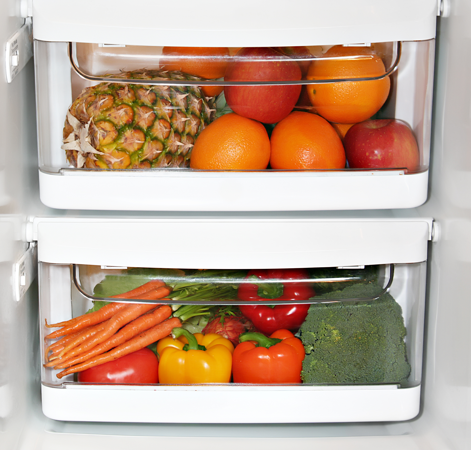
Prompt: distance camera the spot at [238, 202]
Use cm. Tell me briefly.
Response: Looks like 70.4 cm.

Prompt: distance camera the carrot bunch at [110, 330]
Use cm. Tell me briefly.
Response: Looks like 72.8 cm.

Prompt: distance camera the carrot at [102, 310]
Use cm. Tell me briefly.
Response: Looks like 73.1 cm.

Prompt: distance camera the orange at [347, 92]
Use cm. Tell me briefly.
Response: Looks like 68.9 cm.

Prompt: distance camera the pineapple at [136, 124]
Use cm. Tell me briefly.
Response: Looks like 68.4 cm.

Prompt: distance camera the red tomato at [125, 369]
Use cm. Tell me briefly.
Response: Looks like 73.4 cm.

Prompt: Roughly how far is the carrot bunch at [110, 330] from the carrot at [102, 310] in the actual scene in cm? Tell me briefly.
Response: approx 2.3 cm

